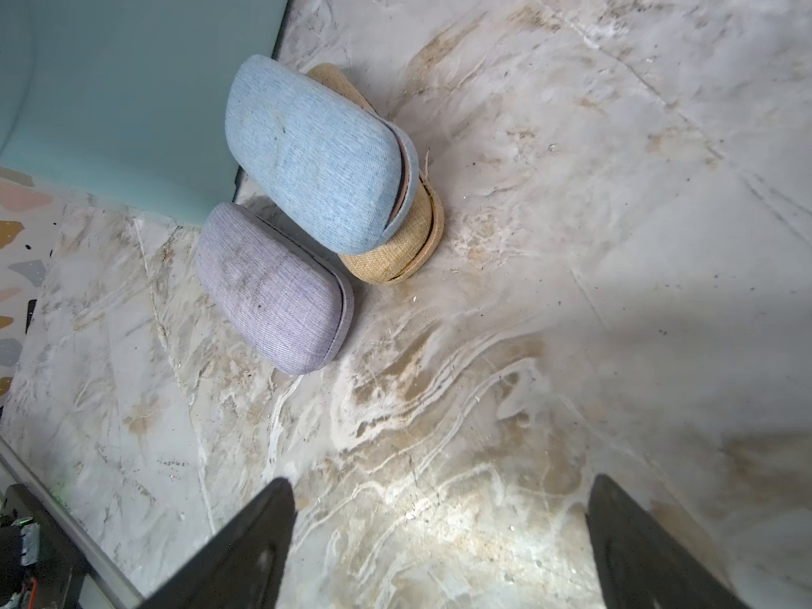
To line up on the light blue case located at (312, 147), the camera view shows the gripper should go up.
